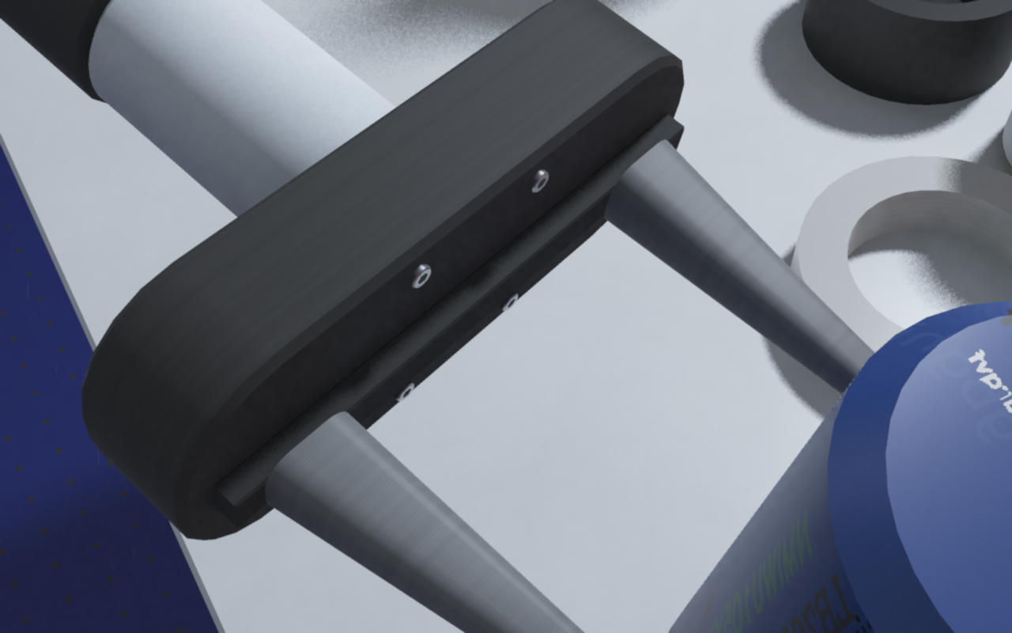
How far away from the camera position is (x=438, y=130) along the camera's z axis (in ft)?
0.778

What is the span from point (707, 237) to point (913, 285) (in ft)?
0.857

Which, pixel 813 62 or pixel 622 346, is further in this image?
pixel 813 62

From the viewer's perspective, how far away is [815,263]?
1.536ft

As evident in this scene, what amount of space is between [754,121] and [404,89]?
0.527 ft

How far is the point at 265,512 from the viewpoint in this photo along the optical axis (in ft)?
0.806

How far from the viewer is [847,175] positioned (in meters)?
0.495

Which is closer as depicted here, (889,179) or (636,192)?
(636,192)

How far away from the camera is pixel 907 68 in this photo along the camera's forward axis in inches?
21.14

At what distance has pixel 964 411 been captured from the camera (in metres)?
0.172

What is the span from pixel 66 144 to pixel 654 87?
1.210 ft

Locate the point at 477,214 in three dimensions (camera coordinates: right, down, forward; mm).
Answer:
(-5, -19, 231)

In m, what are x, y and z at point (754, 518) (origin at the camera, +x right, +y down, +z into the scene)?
(0.043, 0.035, 0.213)

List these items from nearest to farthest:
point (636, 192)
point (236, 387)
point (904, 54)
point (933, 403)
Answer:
point (933, 403), point (236, 387), point (636, 192), point (904, 54)

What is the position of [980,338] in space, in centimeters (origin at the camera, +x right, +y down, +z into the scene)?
(7.0, 0.3, 18.0)

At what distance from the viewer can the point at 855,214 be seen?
18.99 inches

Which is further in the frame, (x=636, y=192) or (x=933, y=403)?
(x=636, y=192)

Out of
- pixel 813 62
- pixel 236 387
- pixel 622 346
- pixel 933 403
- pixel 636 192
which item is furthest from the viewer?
pixel 813 62

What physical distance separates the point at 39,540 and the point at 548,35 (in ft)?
3.960

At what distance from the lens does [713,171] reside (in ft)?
1.741

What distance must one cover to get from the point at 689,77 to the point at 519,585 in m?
0.396

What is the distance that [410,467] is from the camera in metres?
0.446

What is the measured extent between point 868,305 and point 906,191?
6.2cm
